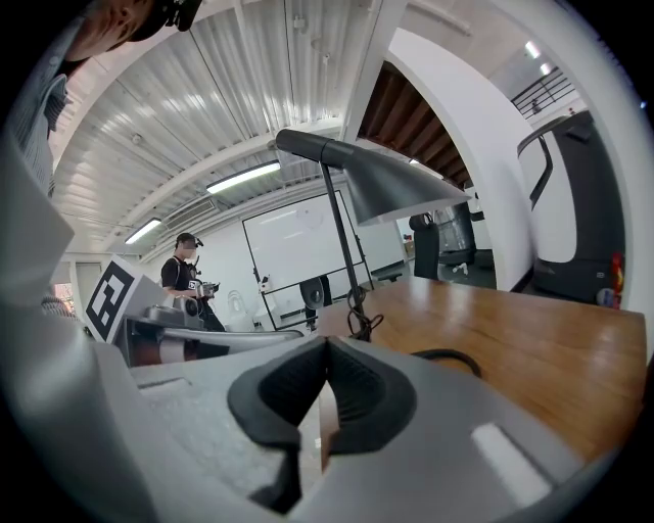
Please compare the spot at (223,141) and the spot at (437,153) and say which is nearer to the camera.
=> the spot at (223,141)
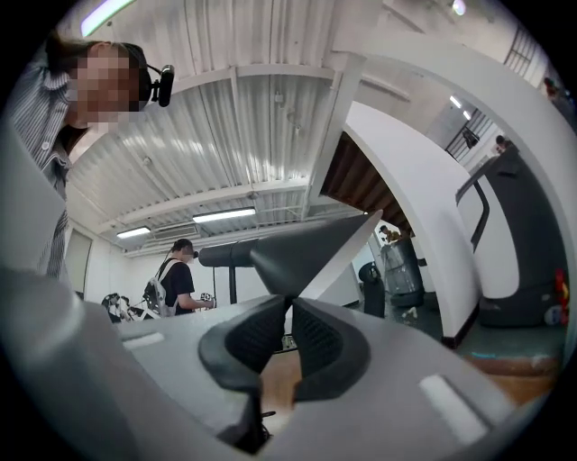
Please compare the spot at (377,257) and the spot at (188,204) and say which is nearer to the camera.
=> the spot at (188,204)
